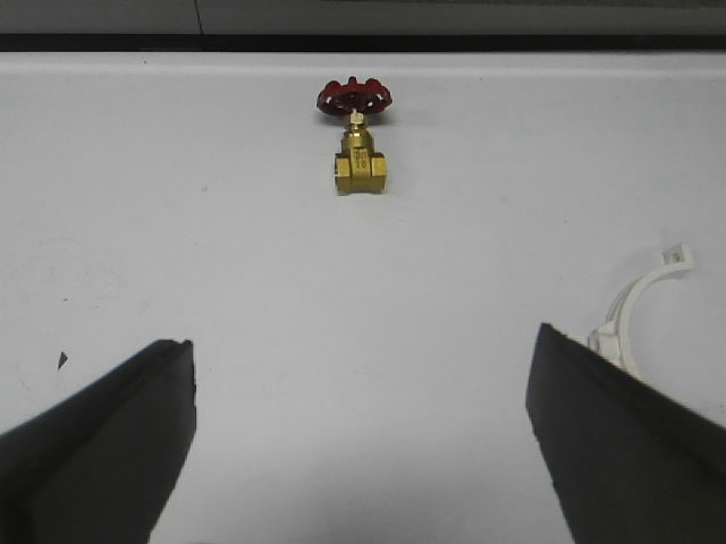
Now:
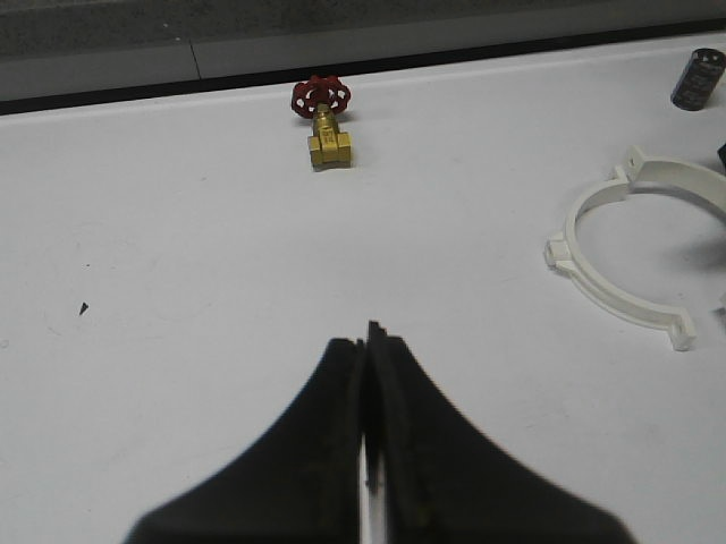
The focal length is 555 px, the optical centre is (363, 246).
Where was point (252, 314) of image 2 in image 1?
[259, 388]
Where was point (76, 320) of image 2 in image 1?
[54, 375]
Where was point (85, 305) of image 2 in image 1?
[64, 356]
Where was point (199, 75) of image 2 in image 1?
[200, 28]
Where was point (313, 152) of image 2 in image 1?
[341, 178]
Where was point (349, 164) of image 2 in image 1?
[381, 192]
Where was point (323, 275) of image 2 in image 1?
[342, 344]
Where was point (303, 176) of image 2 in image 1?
[325, 200]
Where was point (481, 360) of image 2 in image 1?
[507, 474]
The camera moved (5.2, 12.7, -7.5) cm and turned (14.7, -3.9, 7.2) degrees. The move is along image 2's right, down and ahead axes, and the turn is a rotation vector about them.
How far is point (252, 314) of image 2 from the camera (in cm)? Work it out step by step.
Same point in image 1: (259, 388)
Lens distortion: small
Without the rotation = (259, 388) rotated by (-14.7, 3.9, -7.2) degrees = (318, 563)
Parallax in y = 563 - 314 = 249 px
Pixels from centre = 563 - 246 = 317 px
Depth = (focal length × move down - pixels from centre × move ahead) / parallax = (555 × 12.7 - 317 × (-7.5)) / 249 = (7048.5 - (-2377.5)) / 249 = 9426 / 249 = 37.9 cm
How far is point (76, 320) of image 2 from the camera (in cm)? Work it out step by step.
Same point in image 1: (54, 375)
Lens distortion: small
Without the rotation = (54, 375) rotated by (-14.7, 3.9, -7.2) degrees = (101, 570)
Parallax in y = 570 - 320 = 250 px
Pixels from centre = 570 - 246 = 324 px
Depth = (focal length × move down - pixels from centre × move ahead) / parallax = (555 × 12.7 - 324 × (-7.5)) / 250 = (7048.5 - (-2430)) / 250 = 9478.5 / 250 = 37.9 cm
